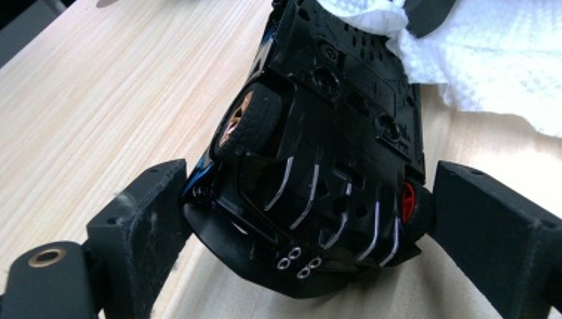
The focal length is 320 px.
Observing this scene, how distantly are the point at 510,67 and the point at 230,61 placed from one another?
16.0 centimetres

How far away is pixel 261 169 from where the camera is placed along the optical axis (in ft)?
0.237

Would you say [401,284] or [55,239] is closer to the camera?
[401,284]

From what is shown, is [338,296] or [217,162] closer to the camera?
[217,162]

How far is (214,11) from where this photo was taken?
0.888 ft

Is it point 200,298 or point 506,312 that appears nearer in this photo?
point 506,312

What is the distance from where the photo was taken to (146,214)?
0.217ft

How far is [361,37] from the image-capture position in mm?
112

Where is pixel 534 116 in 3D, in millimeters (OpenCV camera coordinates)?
(98, -17, 123)

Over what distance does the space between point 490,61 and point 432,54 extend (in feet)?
0.073

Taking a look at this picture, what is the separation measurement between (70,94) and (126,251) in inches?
10.55

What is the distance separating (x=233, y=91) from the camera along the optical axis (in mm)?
200

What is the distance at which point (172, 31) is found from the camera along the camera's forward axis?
27.3 centimetres

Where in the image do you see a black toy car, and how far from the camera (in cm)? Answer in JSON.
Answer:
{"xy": [324, 126], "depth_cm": 8.3}

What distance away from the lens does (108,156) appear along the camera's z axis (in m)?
0.204

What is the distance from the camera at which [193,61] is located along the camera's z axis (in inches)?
9.27

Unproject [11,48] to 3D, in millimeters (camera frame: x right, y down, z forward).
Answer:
(-1296, -534, 1534)

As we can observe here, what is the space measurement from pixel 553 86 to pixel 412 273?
9.1 centimetres
